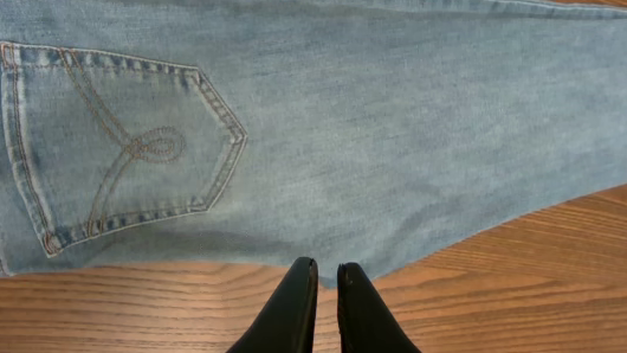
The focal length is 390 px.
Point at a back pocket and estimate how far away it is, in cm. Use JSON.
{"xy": [124, 133], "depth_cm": 28.3}
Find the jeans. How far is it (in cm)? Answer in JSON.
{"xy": [222, 110], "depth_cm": 30.1}
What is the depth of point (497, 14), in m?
0.36
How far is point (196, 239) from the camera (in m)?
0.30
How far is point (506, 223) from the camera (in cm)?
37.6
